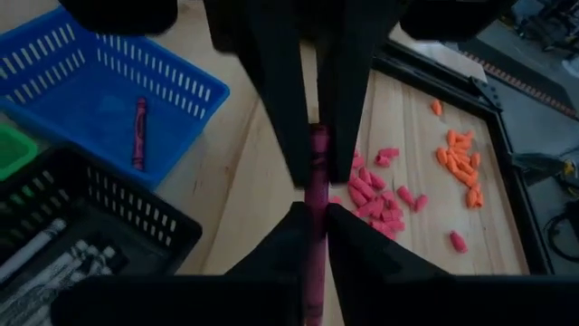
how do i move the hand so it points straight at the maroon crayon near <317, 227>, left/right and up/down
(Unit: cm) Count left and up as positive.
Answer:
(0.2, -0.1)
